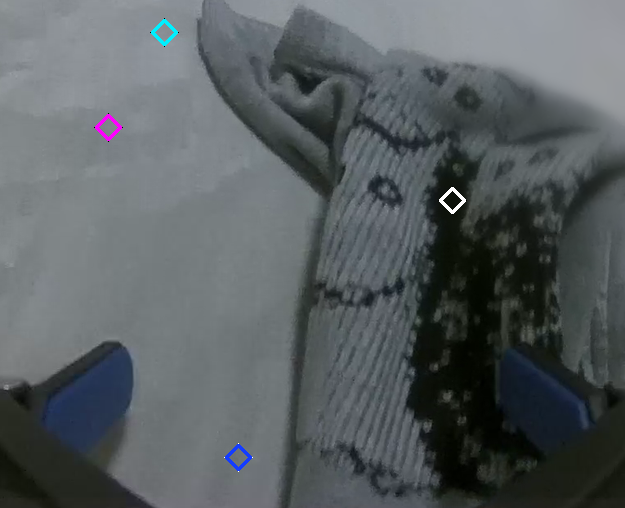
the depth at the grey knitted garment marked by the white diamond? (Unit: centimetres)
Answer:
20.9 centimeters
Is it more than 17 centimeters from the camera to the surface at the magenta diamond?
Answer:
yes
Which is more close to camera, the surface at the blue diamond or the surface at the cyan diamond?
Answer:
the surface at the blue diamond
